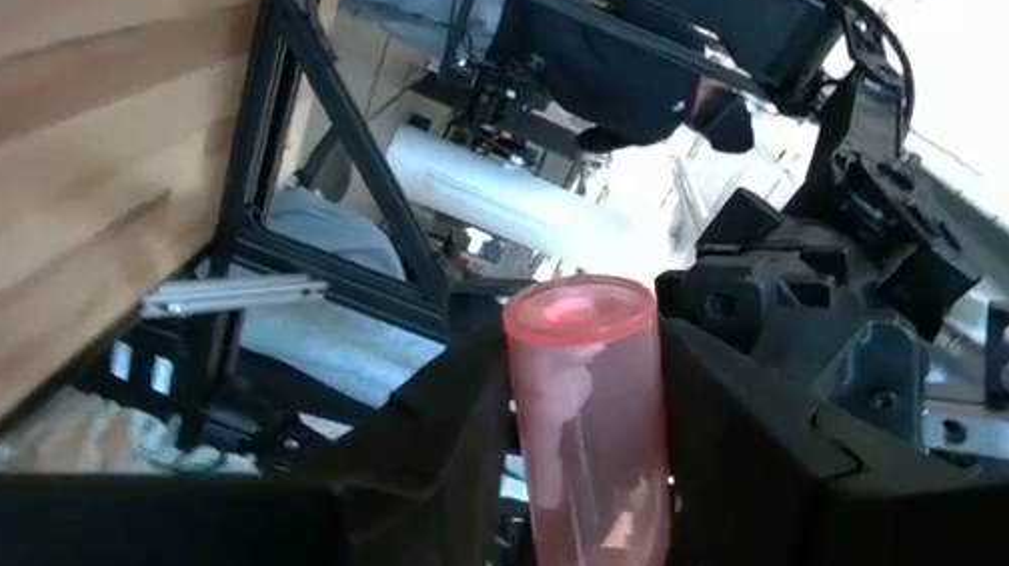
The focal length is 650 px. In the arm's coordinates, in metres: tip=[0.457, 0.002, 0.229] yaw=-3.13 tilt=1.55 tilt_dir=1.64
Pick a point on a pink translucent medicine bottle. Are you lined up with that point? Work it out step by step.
Pink translucent medicine bottle: pixel (581, 321)
Going straight down, the gripper lands: left of the image
Error right in the image ≈ 0.009 m
Error up in the image ≈ 0.013 m
Image right, in the arm's axes = (cos(yaw), sin(yaw)) = (cos(-3.13), sin(-3.13)) = (-1.000, -0.012)
Image up, in the arm's axes = (-sin(yaw), cos(yaw)) = (0.012, -1.000)
Move = error right × image right + error up × image up = 0.009 × (-1.000, -0.012) + 0.013 × (0.012, -1.000) = (-0.009, -0.013) m
Goal = tip + move = (0.457, 0.002) + (-0.009, -0.013) = (0.448, -0.011) m
Length of the move = √((-0.009)² + (-0.013)²) = 0.016 m
Lined up (within 0.02 m)? 0.016 < 0.02, so yes
